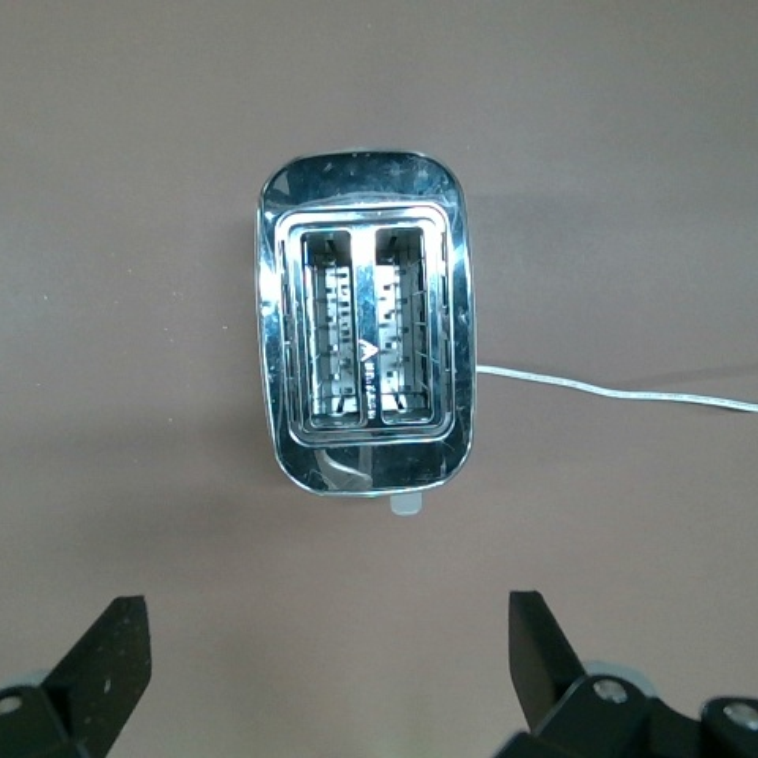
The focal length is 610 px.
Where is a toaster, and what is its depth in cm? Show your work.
Location: (363, 321)
Edge pixels: (351, 152), (381, 495)
Apparent size = sqrt((381 - 351)^2 + (495 - 152)^2) = 344 px
True size ≈ 24.4 cm
Depth = focal length * true size / apparent size = 610 * 24.4 / 344 = 43.3 cm
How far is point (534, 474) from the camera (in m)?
0.630
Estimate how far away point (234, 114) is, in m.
0.588
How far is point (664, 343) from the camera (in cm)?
61.6
